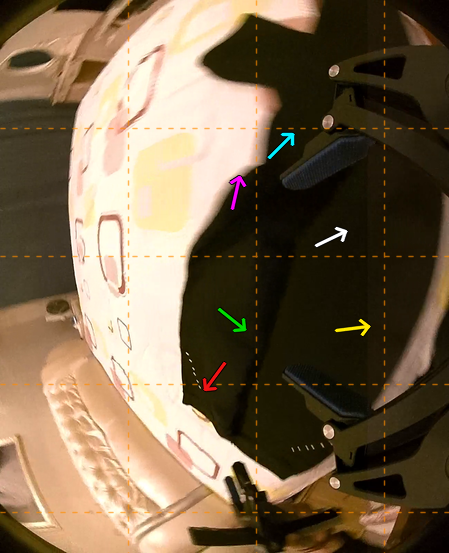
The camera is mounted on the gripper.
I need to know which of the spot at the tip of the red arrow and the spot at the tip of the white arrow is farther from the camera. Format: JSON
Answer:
{"estimate": "spot at the tip of the red arrow"}
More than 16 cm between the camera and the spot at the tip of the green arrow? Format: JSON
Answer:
{"estimate": true}
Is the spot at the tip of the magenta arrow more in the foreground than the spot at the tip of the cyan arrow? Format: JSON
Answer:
{"estimate": false}
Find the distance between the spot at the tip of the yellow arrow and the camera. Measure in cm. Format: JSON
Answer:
{"estimate_cm": 16.7}
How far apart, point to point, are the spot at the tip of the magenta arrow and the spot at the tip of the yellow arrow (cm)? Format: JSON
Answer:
{"estimate_cm": 22.1}
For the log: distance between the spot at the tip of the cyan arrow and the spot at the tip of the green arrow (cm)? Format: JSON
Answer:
{"estimate_cm": 22.9}
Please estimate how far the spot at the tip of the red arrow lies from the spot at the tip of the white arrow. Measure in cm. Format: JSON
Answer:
{"estimate_cm": 34.8}
